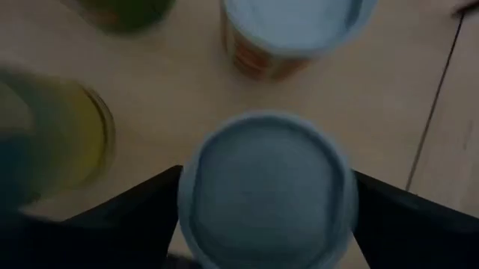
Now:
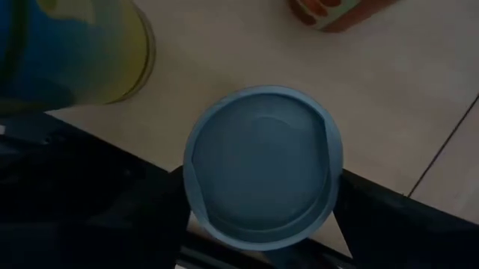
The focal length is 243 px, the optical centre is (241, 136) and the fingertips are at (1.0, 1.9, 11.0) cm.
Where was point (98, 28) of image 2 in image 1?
[39, 133]
